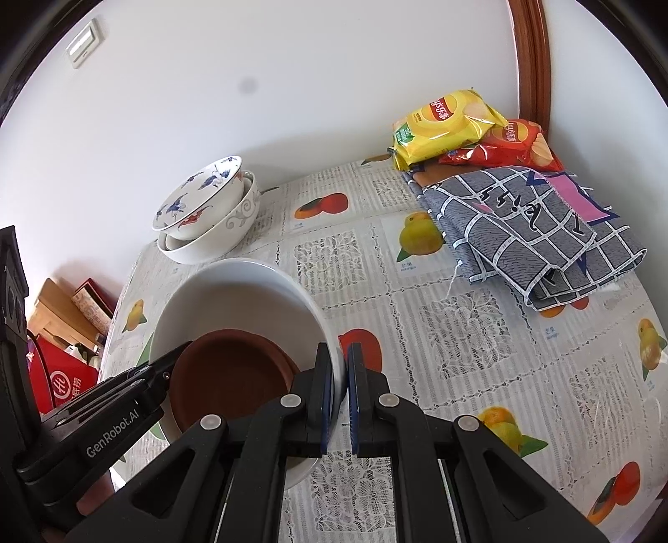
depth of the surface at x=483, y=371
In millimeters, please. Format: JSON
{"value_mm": 190}
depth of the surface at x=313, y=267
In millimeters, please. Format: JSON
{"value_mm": 309}
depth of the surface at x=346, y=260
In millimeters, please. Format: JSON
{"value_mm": 303}
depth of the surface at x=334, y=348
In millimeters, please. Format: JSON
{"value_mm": 99}
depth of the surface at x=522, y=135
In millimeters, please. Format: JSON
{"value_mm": 270}
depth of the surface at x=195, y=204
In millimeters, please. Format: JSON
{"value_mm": 410}
